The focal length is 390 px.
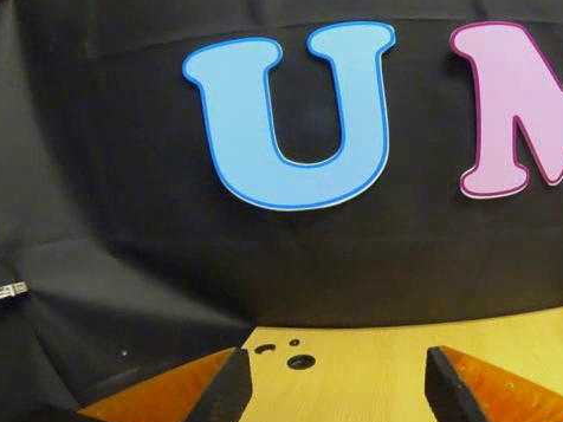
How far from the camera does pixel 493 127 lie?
45.9 cm

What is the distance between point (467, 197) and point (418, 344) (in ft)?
0.928

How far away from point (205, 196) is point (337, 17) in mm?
365

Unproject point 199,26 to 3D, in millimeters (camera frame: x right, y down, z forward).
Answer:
(-135, -313, 504)

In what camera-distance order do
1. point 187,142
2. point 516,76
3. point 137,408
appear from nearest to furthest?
point 137,408 → point 516,76 → point 187,142

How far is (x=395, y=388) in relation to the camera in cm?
46.2

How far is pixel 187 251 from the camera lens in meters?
0.632

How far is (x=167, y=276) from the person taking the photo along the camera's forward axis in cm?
66.2

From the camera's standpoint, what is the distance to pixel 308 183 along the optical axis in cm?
53.6

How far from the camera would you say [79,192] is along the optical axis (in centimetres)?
65.7

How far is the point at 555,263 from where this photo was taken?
0.505 m

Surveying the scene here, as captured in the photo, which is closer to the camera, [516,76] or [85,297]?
[516,76]

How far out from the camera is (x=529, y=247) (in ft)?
1.663

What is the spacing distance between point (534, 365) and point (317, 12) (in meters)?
0.670

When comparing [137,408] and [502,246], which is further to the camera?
[502,246]

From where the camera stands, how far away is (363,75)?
0.474 m

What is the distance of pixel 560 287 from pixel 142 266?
2.477ft

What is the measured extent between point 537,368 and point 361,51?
585 millimetres

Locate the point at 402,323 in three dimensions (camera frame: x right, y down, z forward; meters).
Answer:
(0.202, 0.224, 0.604)

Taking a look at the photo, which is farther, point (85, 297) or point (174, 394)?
point (85, 297)

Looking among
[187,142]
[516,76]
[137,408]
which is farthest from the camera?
[187,142]

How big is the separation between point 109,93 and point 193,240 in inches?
12.59

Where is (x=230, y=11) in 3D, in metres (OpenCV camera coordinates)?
(-0.086, -0.332, 0.487)
